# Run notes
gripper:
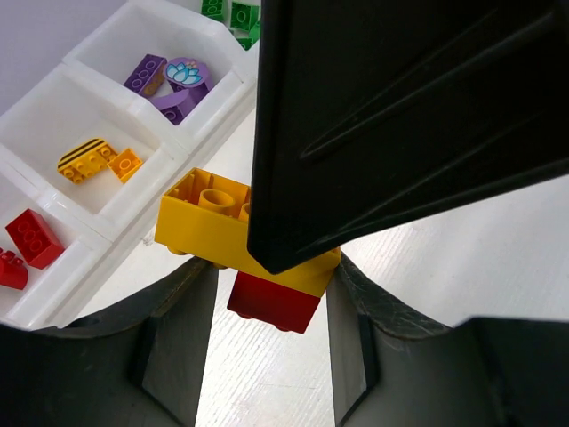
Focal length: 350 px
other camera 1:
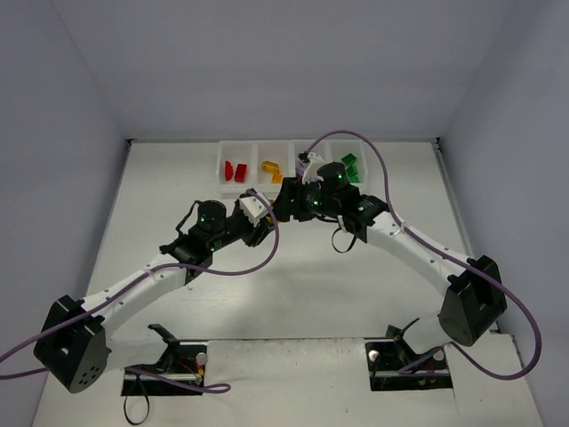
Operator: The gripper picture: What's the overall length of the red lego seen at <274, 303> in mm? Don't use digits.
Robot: thirty-one millimetres
